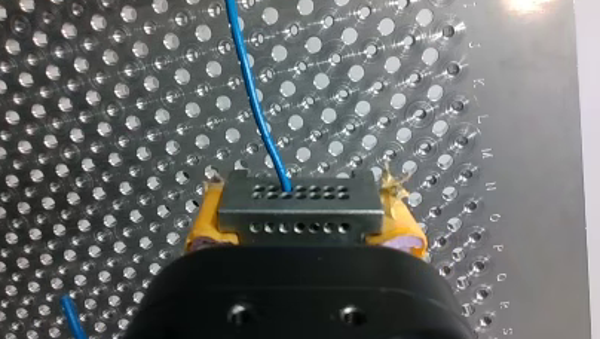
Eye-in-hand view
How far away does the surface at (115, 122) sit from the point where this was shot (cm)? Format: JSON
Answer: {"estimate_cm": 27.9}
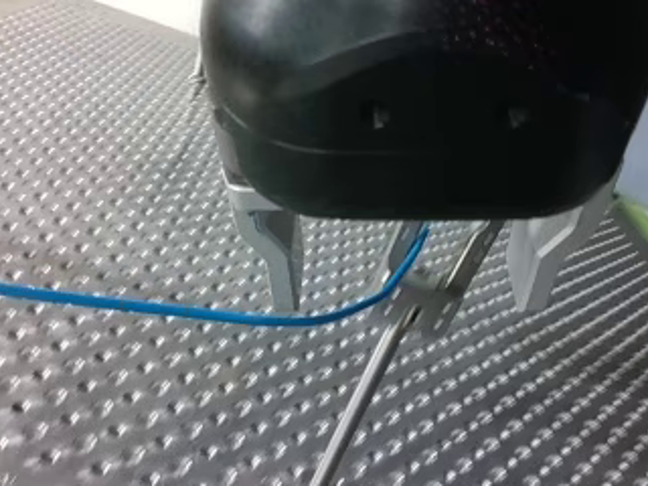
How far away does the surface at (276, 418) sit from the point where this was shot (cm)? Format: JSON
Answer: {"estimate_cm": 30.7}
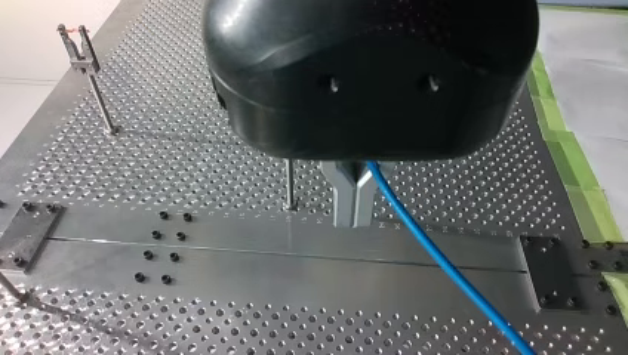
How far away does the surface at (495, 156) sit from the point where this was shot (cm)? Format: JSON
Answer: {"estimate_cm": 66.7}
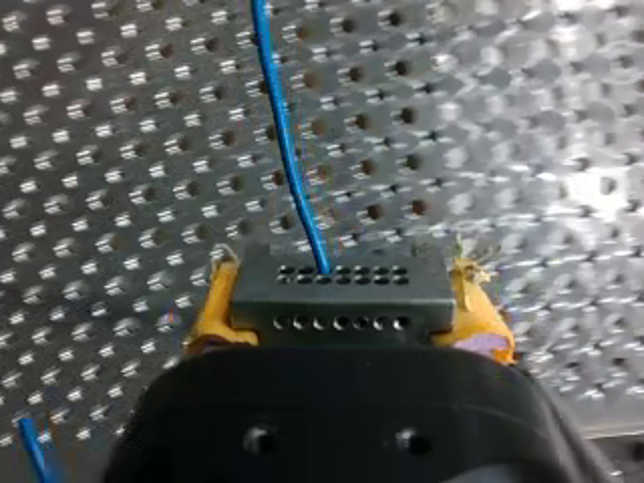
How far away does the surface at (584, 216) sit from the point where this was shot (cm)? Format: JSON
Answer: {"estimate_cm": 25.6}
